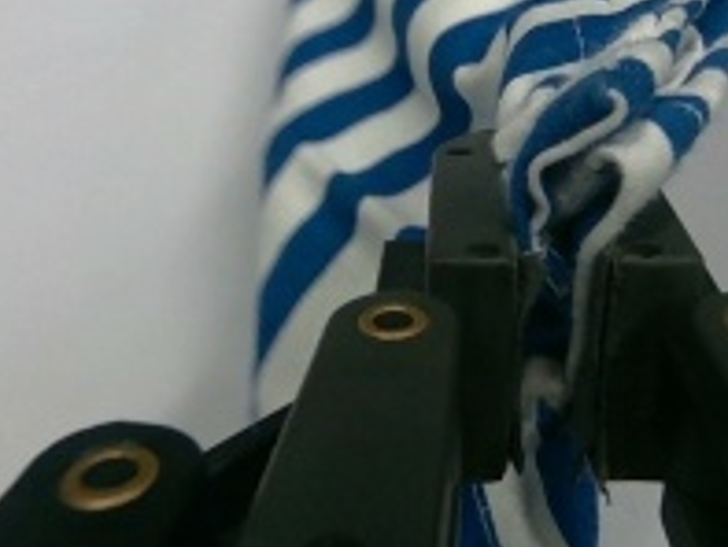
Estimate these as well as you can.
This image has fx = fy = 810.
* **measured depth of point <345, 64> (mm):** 174
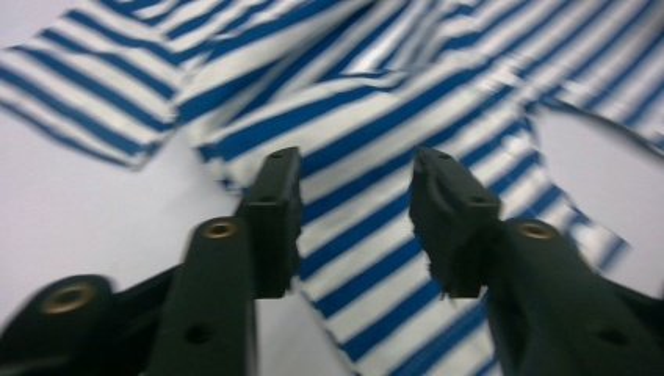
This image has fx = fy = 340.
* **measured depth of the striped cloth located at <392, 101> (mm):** 169
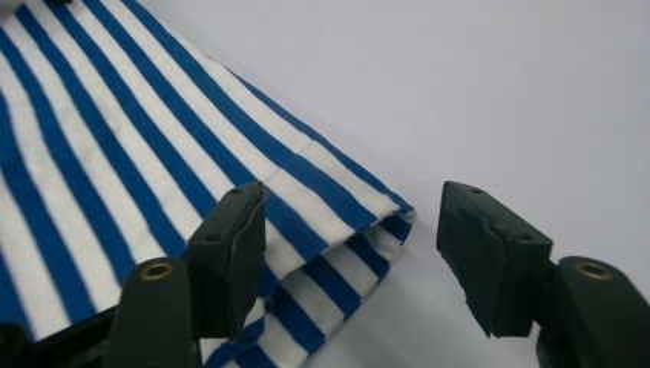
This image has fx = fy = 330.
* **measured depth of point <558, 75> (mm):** 177
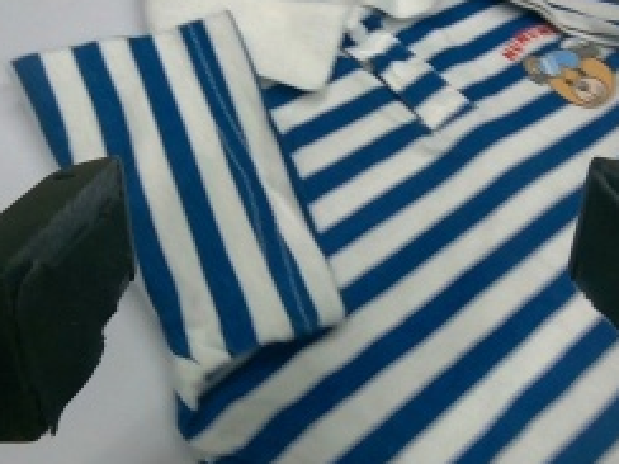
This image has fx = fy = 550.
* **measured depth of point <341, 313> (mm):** 162
